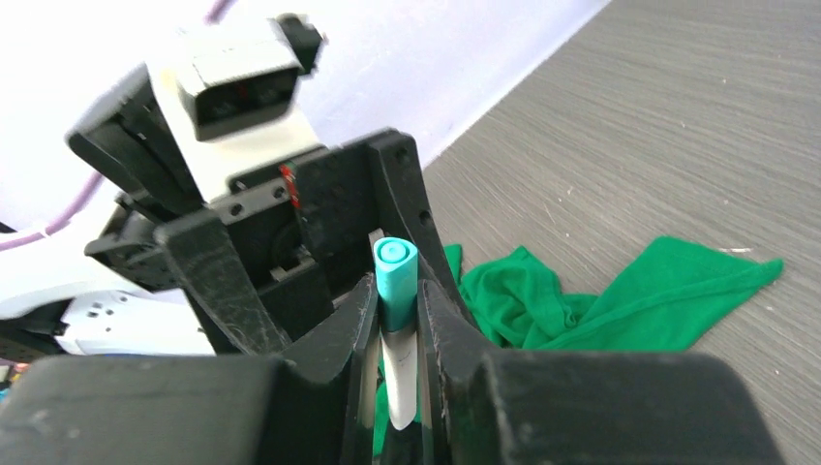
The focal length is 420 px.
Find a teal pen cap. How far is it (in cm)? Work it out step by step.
Pixel: (394, 251)
Opposite edges: (377, 284), (416, 284)
Apparent span = 416 − 377 = 39 px
Actual span ≈ 1.1 cm
Depth = focal length × actual span ÷ apparent span = 420 × 1.1 ÷ 39 = 11.8 cm
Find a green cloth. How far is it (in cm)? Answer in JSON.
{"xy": [685, 283], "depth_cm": 38.5}
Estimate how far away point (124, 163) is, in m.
0.212
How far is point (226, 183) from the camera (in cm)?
17.5
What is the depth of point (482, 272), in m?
0.476
